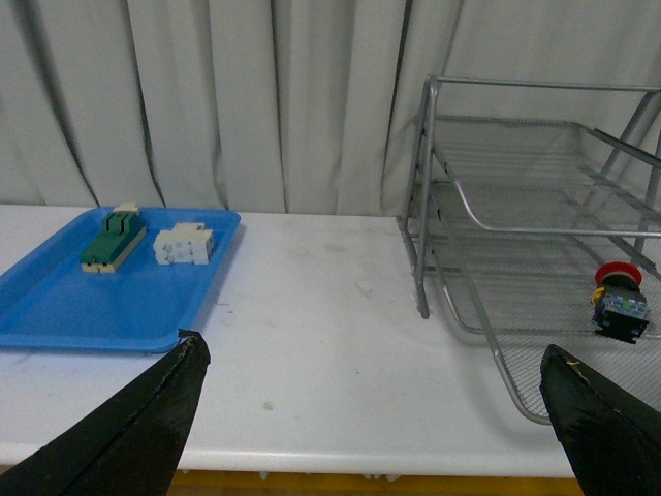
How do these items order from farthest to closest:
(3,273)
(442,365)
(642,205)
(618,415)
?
(3,273) > (642,205) > (442,365) > (618,415)

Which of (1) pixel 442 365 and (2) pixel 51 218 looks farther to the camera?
(2) pixel 51 218

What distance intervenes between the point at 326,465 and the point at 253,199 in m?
0.492

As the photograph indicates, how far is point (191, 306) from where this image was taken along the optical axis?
1.545 feet

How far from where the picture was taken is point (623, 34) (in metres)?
0.579

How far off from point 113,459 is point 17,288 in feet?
1.930

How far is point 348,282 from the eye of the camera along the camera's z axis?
1.900 ft

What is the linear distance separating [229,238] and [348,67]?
0.312 metres

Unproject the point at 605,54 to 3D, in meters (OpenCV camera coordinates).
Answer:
(0.400, -0.290, 0.593)

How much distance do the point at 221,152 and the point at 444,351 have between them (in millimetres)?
477

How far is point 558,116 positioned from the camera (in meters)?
0.639

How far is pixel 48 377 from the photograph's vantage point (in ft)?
1.370

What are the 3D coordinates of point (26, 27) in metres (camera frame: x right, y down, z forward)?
(-0.433, -0.323, 0.583)

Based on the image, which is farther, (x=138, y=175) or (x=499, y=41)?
(x=138, y=175)

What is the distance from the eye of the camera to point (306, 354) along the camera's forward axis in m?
0.457

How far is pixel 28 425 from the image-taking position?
1.217ft

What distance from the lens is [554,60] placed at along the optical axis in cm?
59.5

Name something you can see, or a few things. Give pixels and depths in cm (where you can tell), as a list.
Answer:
- white bench (311, 311): 52.1 cm
- silver wire-mesh rack (426, 207)
